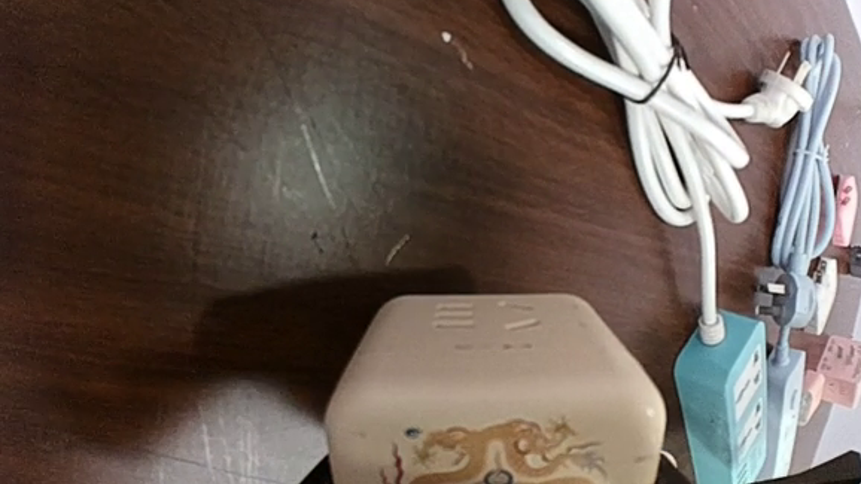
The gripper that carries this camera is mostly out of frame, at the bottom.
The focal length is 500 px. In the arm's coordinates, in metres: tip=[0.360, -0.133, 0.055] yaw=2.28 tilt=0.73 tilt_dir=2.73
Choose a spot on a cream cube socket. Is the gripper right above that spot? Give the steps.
Cream cube socket: pixel (498, 423)
Spot straight below the gripper: (494, 482)
Error right in the image ≈ -0.011 m
Error up in the image ≈ 0.025 m
Image right, in the arm's axes = (cos(yaw), sin(yaw)) = (cos(2.28), sin(2.28)) = (-0.651, 0.759)
Image up, in the arm's axes = (-sin(yaw), cos(yaw)) = (-0.759, -0.651)
Move = error right × image right + error up × image up = -0.011 × (-0.651, 0.759) + 0.025 × (-0.759, -0.651) = (-0.012, -0.025) m
New position = tip + move = (0.360, -0.133) + (-0.012, -0.025) = (0.348, -0.158) m
Length of the move = √((-0.012)² + (-0.025)²) = 0.028 m
Lined up (within 0.02 m)? 0.028 ≥ 0.02, so no
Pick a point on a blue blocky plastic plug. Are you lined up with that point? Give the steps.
Blue blocky plastic plug: pixel (720, 379)
Spot straight below the gripper: (494, 482)
Error right in the image ≈ 0.162 m
Error up in the image ≈ -0.039 m (measured parallel to the ground, though from here the point appears above the landing spot)
Image right, in the arm's axes = (cos(yaw), sin(yaw)) = (cos(2.28), sin(2.28)) = (-0.651, 0.759)
Image up, in the arm's axes = (-sin(yaw), cos(yaw)) = (-0.759, -0.651)
Move = error right × image right + error up × image up = 0.162 × (-0.651, 0.759) + (-0.039) × (-0.759, -0.651) = (-0.076, 0.148) m
New position = tip + move = (0.360, -0.133) + (-0.076, 0.148) = (0.284, 0.015) m
Length of the move = √((-0.076)² + 0.148²) = 0.166 m
Lined up (within 0.02 m)? 0.166 ≥ 0.02, so no
